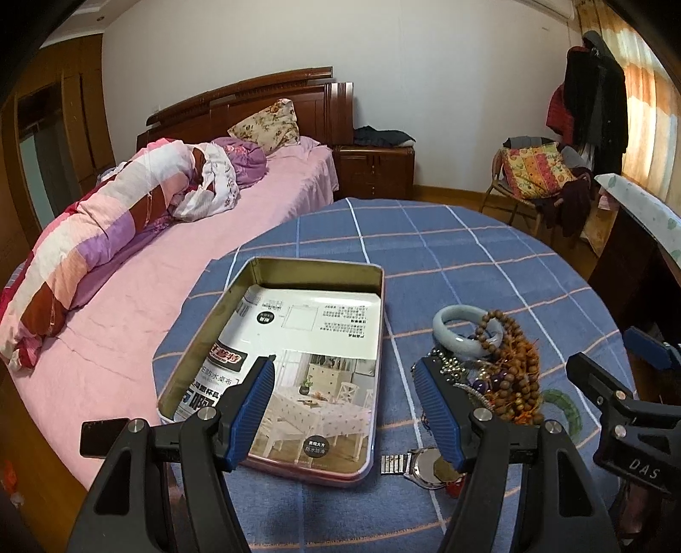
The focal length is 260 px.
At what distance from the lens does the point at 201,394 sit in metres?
0.185

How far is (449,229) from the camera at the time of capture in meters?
0.391

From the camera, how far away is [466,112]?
4.871 feet

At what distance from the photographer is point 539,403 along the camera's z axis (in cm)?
15.5

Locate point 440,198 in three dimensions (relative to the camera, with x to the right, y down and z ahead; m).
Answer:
(0.799, -0.782, 1.933)

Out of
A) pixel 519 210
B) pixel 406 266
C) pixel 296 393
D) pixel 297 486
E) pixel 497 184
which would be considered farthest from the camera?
pixel 519 210

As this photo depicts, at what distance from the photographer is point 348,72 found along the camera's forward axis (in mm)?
1394

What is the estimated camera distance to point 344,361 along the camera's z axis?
0.226 meters

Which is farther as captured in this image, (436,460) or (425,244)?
(425,244)

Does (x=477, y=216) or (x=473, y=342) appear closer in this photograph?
(x=473, y=342)

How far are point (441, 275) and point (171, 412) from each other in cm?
32.1

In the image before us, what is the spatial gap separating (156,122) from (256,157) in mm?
1595

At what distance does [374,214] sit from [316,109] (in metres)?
1.520

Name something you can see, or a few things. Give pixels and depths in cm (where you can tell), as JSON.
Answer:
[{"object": "open pink tin", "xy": [238, 297], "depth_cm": 26.2}, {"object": "pale jade bangle", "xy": [450, 335]}, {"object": "pink bed", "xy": [159, 283], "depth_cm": 55.1}, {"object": "watch", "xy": [421, 463], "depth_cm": 15.5}]

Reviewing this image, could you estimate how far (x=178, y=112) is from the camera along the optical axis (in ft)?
4.873

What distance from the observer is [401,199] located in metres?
1.672

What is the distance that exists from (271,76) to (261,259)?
1.907 meters

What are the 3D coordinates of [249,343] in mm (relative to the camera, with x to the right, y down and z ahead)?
(-91, 48, 240)
